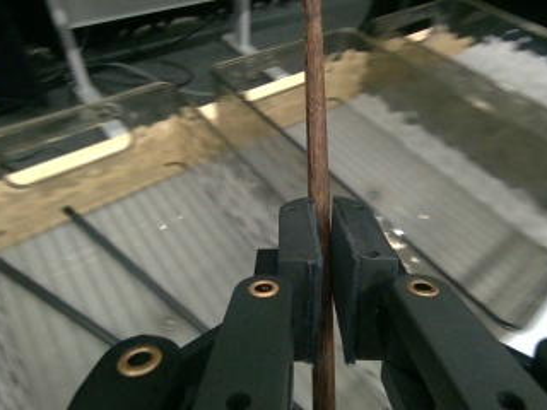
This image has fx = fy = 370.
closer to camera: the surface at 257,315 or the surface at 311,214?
The surface at 257,315
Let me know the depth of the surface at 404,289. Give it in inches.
2.8 in
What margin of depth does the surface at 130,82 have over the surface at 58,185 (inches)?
49.7 in
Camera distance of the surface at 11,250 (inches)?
10.0 in
